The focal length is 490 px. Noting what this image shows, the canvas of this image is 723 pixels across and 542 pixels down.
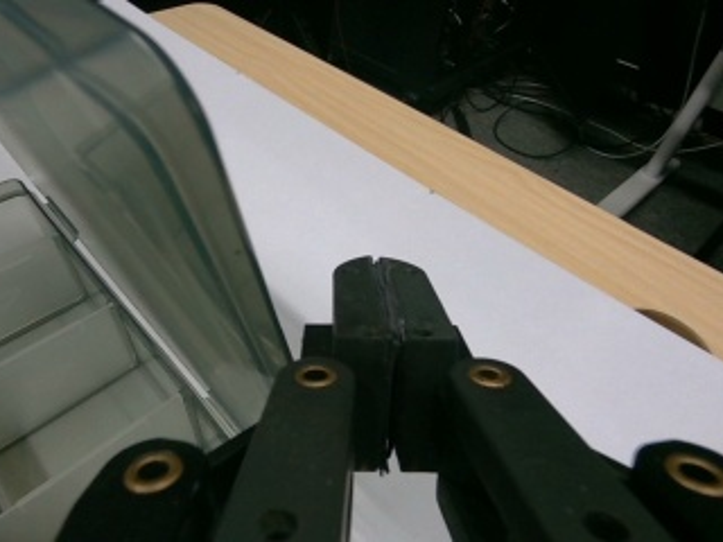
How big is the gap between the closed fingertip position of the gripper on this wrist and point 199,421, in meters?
0.084

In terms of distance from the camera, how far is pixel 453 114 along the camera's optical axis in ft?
5.452

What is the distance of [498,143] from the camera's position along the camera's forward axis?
1.566m

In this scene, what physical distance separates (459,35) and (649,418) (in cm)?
160.5

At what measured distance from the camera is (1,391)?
0.157m

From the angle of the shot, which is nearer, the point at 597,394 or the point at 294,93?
the point at 597,394

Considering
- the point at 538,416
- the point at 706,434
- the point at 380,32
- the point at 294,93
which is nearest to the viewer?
the point at 538,416

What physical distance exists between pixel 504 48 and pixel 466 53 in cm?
18.4

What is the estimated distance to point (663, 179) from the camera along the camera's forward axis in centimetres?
149.2

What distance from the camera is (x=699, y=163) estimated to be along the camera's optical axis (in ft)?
5.178

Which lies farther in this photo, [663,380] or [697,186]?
[697,186]

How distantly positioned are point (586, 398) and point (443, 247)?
0.334ft

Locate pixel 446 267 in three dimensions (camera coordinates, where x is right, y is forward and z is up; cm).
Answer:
(4.4, 26.0, 0.2)

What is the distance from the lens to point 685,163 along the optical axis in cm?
157.0

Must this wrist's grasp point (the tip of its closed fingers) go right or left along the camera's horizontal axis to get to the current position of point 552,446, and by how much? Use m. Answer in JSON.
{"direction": "right", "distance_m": 0.020}

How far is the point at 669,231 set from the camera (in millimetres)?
1346

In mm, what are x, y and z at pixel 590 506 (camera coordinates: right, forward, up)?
(23, 50, -24)

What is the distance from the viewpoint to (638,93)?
67.02 inches

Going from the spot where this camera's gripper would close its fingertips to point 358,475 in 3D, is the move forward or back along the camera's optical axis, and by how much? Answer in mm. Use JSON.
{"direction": "forward", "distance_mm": 70}

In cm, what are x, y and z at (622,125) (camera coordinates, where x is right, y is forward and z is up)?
(86.9, 168.4, 48.7)

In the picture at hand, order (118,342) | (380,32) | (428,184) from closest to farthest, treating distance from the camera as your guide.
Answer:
(118,342) < (428,184) < (380,32)

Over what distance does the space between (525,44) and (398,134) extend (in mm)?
1649

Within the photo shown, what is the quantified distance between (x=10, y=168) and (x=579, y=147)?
5.300 feet

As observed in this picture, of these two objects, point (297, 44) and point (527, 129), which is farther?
point (527, 129)

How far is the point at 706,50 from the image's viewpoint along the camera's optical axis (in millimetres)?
1382

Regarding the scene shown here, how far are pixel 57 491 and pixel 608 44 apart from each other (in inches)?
72.86

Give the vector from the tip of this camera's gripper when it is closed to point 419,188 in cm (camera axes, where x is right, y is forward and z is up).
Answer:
(3.3, 19.2, 5.9)
